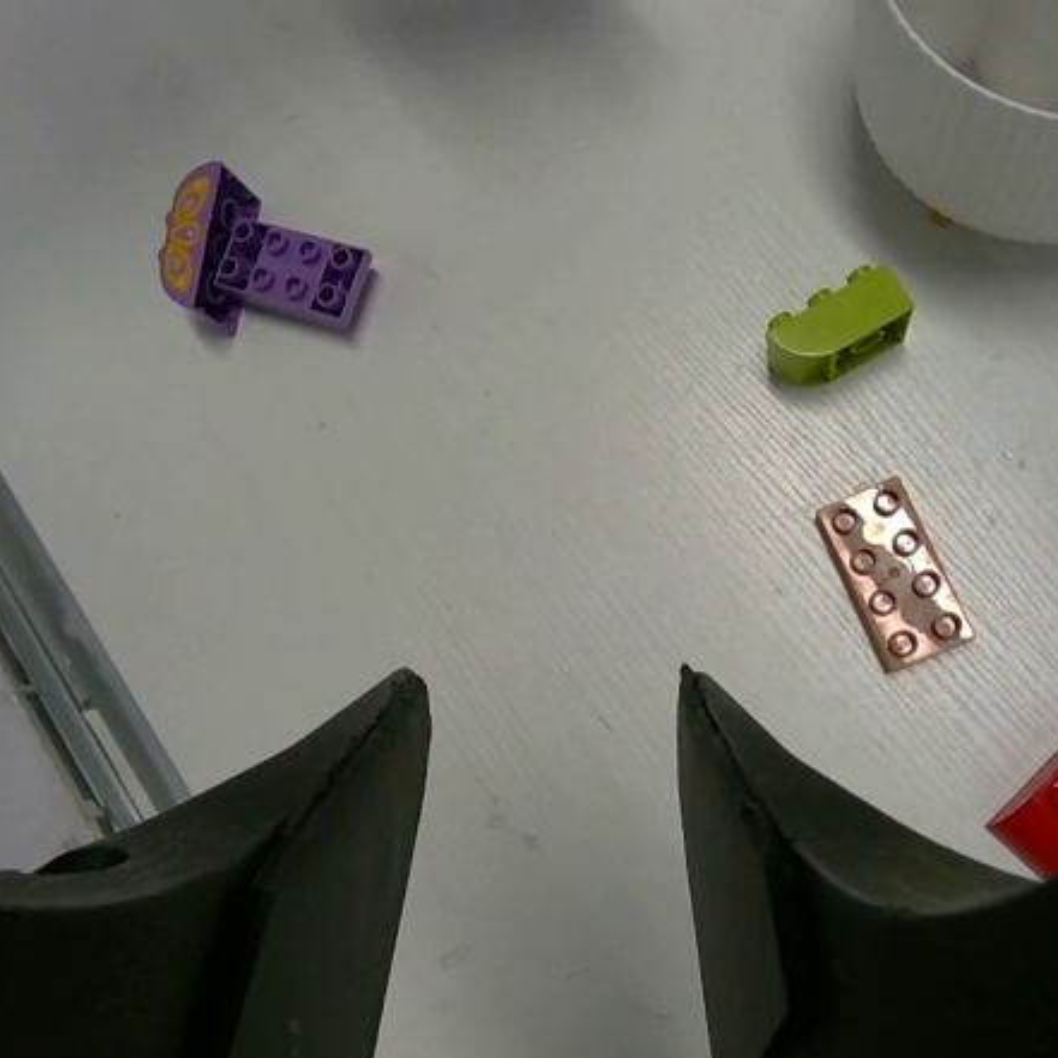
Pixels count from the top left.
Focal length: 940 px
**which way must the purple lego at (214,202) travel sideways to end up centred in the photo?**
Right.

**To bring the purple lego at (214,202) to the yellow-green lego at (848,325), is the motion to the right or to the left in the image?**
Right.

